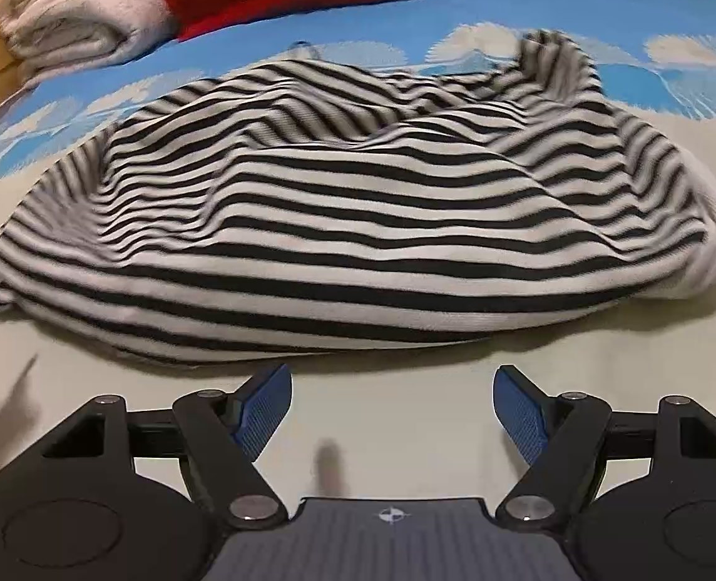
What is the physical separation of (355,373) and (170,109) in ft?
0.92

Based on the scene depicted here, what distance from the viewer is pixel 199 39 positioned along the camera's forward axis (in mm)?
866

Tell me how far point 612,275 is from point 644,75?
36.4cm

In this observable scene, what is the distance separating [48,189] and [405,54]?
447 millimetres

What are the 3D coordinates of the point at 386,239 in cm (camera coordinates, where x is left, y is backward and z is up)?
(-1.3, -22.0, 2.4)

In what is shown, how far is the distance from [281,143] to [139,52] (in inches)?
34.06

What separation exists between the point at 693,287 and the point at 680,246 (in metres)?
0.02

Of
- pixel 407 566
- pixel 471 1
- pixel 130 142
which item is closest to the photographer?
pixel 407 566

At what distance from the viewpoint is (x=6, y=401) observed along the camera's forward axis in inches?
9.39

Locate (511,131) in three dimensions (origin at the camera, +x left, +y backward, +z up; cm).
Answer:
(-9.7, -27.4, 10.1)

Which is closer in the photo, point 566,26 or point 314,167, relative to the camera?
point 314,167

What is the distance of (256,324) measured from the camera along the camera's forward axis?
8.43 inches

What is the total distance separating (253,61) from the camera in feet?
2.12

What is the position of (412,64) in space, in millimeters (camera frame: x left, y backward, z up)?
(-62, -506, 268)

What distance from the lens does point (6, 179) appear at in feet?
1.77

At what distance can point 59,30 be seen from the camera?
0.90 metres

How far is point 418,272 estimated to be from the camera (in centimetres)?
20.3

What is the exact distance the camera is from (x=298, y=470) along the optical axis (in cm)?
18.4

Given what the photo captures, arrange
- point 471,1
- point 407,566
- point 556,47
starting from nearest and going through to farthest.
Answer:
point 407,566 → point 556,47 → point 471,1

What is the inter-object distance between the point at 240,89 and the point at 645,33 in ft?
1.88

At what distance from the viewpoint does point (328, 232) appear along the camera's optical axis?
23.0 centimetres

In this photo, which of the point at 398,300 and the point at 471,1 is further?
the point at 471,1

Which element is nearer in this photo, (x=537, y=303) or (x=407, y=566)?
(x=407, y=566)
